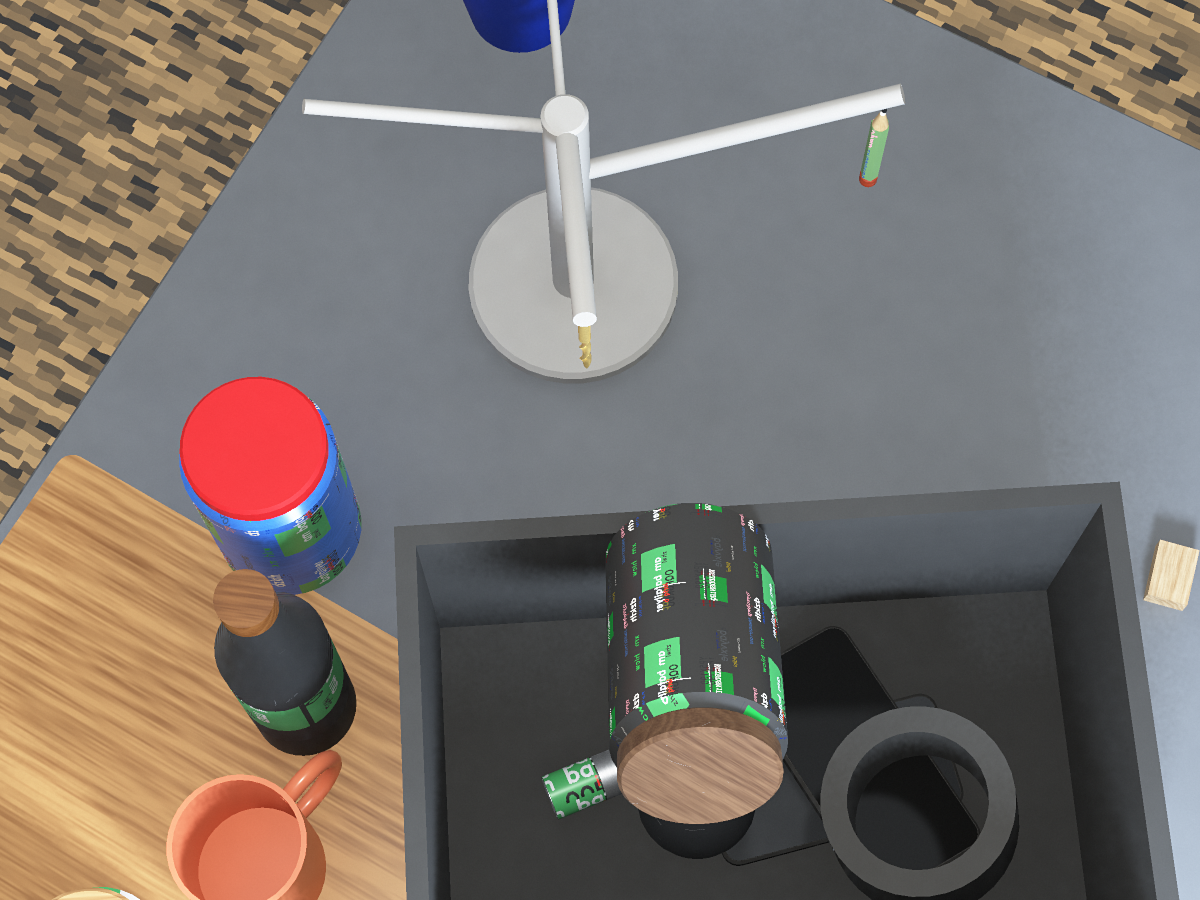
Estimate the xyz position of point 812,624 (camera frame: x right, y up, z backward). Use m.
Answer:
(0.125, -0.102, -1.363)

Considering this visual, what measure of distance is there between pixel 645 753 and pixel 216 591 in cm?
22.5

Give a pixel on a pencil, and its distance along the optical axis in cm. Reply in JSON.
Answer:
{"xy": [874, 150], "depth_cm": 128.5}

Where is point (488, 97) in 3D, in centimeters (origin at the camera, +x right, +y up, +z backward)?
(-7.1, 22.5, -148.3)

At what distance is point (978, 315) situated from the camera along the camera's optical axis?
1430 millimetres

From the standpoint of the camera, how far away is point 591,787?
51.48 inches

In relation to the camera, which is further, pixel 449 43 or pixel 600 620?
pixel 449 43

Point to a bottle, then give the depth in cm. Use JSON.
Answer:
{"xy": [281, 665], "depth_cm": 119.1}

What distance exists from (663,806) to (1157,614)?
15.04 inches

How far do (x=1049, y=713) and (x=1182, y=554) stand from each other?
0.124 meters

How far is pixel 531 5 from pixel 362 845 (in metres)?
0.491

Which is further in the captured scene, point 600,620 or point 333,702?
point 600,620

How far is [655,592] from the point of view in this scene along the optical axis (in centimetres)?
115.1

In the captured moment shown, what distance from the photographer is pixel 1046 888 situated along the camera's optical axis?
1.311 metres

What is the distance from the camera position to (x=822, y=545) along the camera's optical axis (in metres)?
1.253

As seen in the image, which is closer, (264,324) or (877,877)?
(877,877)

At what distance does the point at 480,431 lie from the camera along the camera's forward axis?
1408mm

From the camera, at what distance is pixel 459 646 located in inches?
53.57

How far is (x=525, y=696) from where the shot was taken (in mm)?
1350
